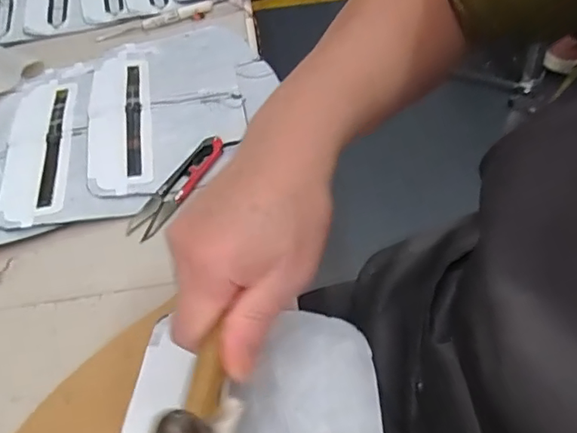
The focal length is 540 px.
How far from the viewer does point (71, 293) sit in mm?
346

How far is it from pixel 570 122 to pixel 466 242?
239mm

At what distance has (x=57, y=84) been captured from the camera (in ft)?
1.675

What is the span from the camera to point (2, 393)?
30.4 centimetres

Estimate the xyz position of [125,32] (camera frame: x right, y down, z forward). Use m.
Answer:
(-0.178, -0.201, 0.587)

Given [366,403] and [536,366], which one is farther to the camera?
[366,403]

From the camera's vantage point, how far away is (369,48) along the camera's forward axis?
1.057ft

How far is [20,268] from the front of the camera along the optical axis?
14.35 inches

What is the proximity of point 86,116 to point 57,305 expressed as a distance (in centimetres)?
19.4

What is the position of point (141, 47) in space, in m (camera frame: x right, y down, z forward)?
(-0.152, -0.174, 0.554)

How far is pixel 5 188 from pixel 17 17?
29.9 centimetres

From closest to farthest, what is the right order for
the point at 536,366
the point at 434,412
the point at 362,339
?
the point at 536,366, the point at 362,339, the point at 434,412

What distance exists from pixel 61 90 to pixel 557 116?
42.3cm

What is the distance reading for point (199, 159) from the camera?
420 millimetres

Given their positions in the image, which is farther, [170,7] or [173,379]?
[170,7]

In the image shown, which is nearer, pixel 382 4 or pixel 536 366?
pixel 536 366

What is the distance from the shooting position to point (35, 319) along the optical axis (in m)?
0.337

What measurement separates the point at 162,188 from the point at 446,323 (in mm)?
234

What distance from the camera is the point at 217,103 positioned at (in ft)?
1.564

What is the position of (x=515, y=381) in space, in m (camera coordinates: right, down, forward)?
(0.107, 0.078, 0.260)

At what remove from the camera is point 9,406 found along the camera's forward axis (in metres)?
0.298

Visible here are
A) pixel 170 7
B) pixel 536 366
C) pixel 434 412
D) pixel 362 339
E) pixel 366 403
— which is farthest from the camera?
pixel 170 7

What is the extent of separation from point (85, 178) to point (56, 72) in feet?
0.563
